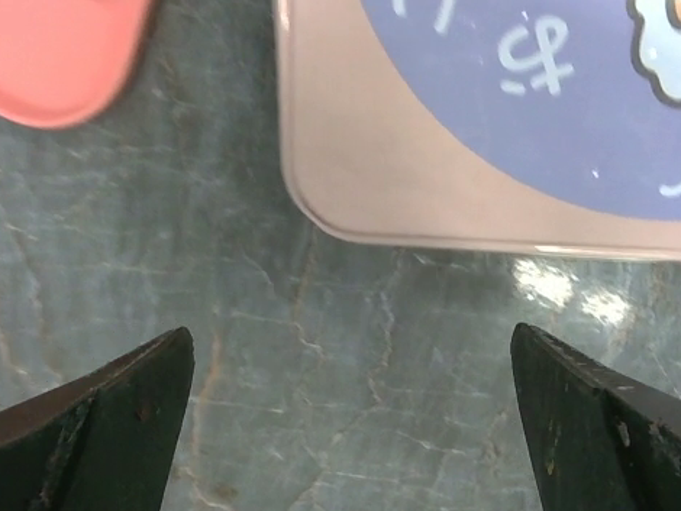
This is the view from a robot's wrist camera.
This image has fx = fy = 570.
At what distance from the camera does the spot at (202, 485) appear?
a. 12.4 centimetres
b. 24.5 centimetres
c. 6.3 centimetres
b. 24.5 centimetres
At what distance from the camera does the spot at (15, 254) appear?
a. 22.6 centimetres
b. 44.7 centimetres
a. 22.6 centimetres
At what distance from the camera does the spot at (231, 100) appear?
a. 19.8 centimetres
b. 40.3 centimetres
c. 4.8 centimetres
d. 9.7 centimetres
a. 19.8 centimetres
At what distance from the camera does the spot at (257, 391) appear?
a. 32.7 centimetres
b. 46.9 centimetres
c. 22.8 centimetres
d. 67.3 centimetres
c. 22.8 centimetres
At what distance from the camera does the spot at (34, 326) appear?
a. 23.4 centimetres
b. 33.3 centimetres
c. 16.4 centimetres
a. 23.4 centimetres
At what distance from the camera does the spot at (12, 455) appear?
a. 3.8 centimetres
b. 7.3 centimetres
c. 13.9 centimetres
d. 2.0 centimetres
b. 7.3 centimetres
